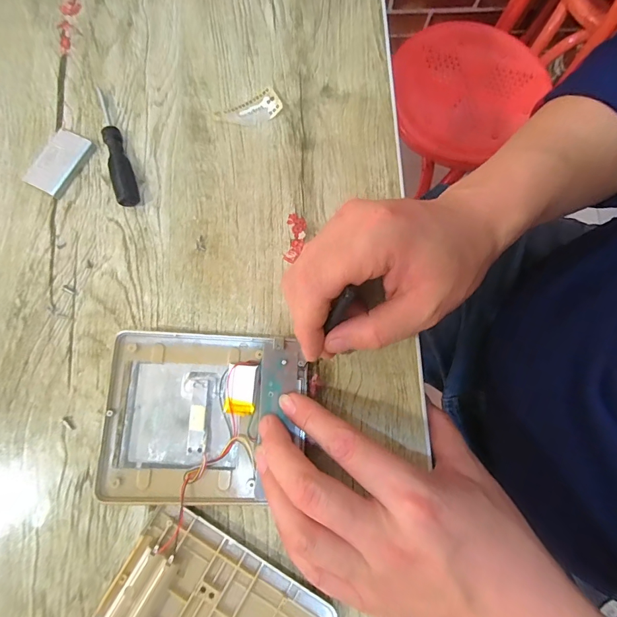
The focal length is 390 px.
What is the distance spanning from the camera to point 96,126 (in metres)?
0.30

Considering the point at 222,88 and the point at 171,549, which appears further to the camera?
the point at 222,88

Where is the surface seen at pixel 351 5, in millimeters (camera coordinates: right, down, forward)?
(36, -255, 330)

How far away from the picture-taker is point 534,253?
41.1cm

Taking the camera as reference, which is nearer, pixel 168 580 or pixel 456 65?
pixel 168 580

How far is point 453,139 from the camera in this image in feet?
2.16

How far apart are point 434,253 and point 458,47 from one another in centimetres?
67.7

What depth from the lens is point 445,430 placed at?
25.9 centimetres

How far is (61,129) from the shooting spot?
0.989ft

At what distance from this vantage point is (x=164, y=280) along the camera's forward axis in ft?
0.92

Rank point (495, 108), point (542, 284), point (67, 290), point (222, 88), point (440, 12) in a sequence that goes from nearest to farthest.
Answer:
1. point (67, 290)
2. point (222, 88)
3. point (542, 284)
4. point (495, 108)
5. point (440, 12)

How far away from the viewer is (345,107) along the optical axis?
31.1 centimetres

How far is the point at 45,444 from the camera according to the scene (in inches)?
10.02

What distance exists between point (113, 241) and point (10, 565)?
0.710ft

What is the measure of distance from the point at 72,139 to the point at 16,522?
0.27m

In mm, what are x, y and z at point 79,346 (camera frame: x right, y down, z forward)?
(-158, 26, 270)

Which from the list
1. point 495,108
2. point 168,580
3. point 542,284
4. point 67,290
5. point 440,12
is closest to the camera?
point 168,580

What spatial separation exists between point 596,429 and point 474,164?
0.52 meters

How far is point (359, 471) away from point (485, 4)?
1258 millimetres

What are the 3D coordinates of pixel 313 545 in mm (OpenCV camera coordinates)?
(3, 120, 199)

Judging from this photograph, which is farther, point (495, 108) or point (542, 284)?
point (495, 108)

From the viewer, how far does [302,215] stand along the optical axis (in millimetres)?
292

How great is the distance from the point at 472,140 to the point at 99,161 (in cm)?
59.0
